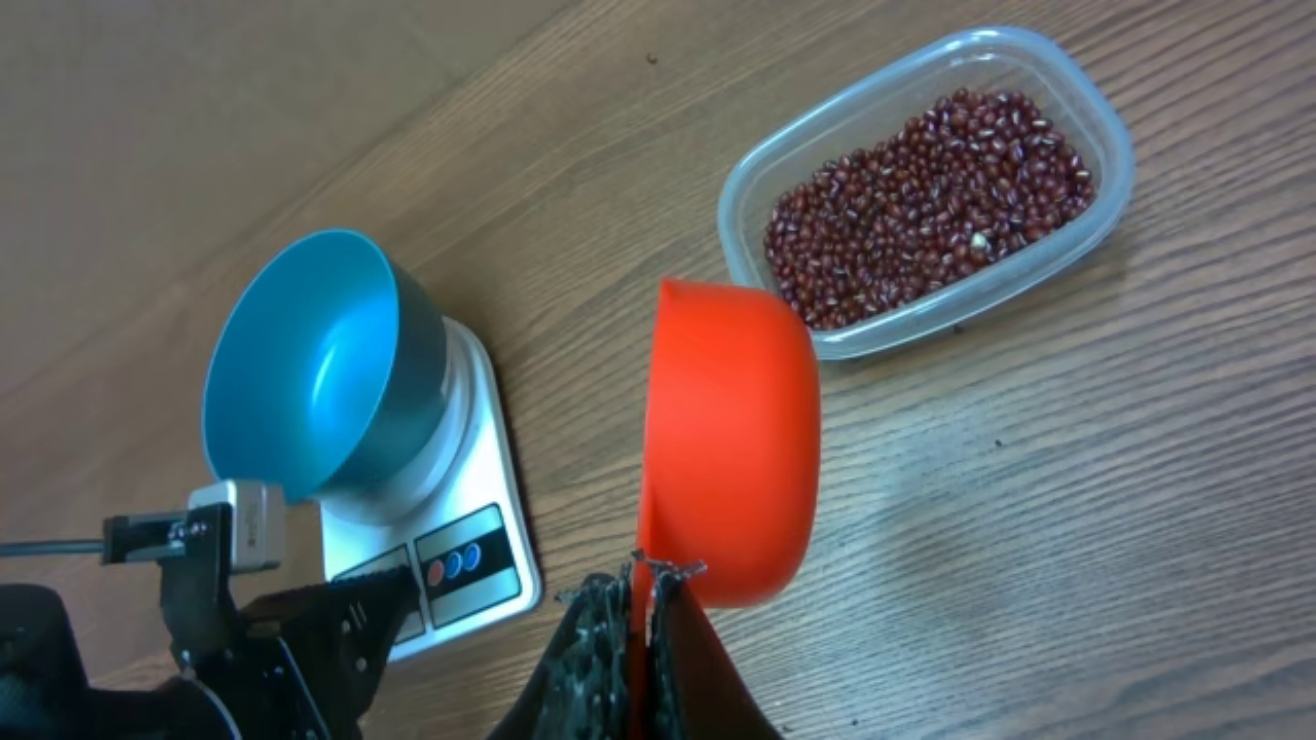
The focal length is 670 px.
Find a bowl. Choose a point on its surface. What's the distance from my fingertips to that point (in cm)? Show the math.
Where the fingertips would meet: at (651, 611), depth: about 9.5 cm
Bowl: at (321, 403), depth: about 45.2 cm
Forward = object depth - fingertip depth = 45.2 - 9.5 = 35.7 cm
Right of the fingertips: about -22.5 cm
Down from the fingertips: about -0.9 cm
Total distance = sqrt(forward^2 + right^2 + down^2) = sqrt(35.7^2 + (-22.5)^2 + (-0.9)^2) = 42.2 cm
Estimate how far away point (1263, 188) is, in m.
0.284
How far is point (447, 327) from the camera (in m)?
0.442
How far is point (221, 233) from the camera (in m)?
0.642
